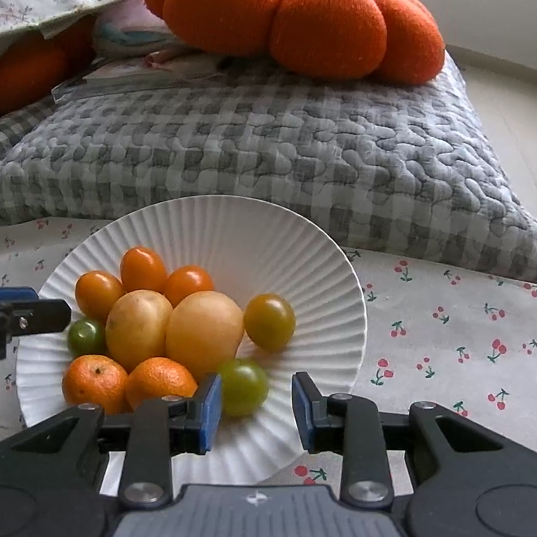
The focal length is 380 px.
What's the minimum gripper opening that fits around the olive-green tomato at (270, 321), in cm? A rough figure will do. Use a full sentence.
The width across the olive-green tomato at (270, 321) works out to 3cm.
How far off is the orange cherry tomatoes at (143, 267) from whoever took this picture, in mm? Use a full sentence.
From the viewpoint of this photo, the orange cherry tomatoes at (143, 267) is 230mm away.
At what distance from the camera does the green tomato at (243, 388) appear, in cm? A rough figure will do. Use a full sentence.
Measured from the camera, the green tomato at (243, 388) is 18cm away.
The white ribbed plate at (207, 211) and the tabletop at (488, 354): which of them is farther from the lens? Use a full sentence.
Between the tabletop at (488, 354) and the white ribbed plate at (207, 211), the one that lies farther from the camera is the white ribbed plate.
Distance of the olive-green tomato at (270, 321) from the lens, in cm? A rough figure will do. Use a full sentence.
The camera is separated from the olive-green tomato at (270, 321) by 20cm.
